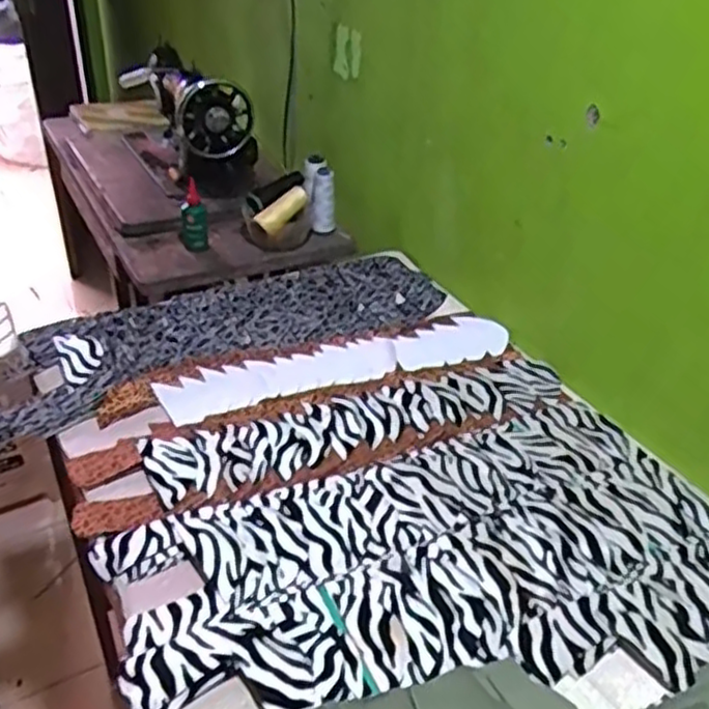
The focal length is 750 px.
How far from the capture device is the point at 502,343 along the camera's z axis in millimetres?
1061

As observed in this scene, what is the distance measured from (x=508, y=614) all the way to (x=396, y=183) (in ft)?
2.693

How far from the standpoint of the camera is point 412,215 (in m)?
1.273

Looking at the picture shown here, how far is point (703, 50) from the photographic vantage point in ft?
2.290

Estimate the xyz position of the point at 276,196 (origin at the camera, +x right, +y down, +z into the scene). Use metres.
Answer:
(-0.142, -0.287, 1.351)

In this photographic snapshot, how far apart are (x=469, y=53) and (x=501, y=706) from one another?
84.9 cm

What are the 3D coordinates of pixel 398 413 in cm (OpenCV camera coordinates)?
(5.5, 7.3, 92.4)

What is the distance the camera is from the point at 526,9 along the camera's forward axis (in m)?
0.942

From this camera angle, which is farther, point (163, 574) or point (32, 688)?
point (32, 688)

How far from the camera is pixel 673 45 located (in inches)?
28.87

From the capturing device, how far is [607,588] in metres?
0.704

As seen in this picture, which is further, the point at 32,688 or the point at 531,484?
the point at 32,688

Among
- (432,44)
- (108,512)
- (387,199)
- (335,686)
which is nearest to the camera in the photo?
(335,686)

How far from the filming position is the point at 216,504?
782 mm

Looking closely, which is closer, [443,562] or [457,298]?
[443,562]

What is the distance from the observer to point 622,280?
0.853m

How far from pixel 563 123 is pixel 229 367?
1.717ft

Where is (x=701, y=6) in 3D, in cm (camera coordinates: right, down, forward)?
(32.1, -32.2, 68.9)

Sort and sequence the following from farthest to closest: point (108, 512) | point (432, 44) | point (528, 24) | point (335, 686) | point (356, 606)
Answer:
1. point (432, 44)
2. point (528, 24)
3. point (108, 512)
4. point (356, 606)
5. point (335, 686)

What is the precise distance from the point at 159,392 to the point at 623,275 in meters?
0.575

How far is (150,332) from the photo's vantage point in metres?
1.045

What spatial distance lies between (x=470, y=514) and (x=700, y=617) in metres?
0.229

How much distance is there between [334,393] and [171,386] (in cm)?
20.7
